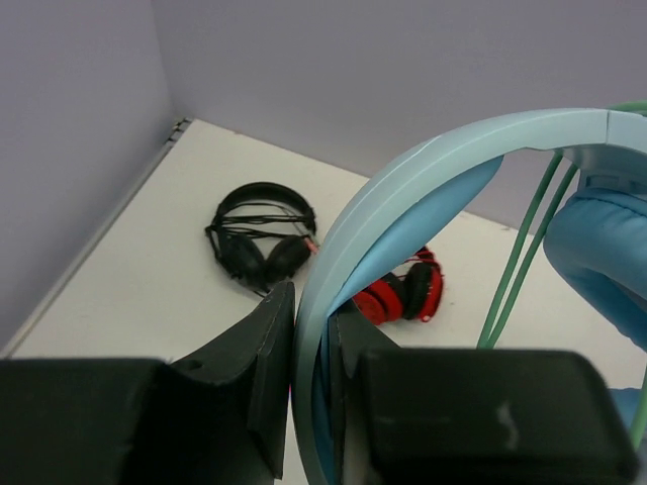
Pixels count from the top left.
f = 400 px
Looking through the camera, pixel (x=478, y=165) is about 105mm away.
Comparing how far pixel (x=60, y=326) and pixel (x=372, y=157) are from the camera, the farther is pixel (x=372, y=157).
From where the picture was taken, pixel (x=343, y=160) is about 757mm away.
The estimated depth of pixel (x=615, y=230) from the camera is 136mm.
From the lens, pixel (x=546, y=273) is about 716mm away.
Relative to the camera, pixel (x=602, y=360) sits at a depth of 640mm.
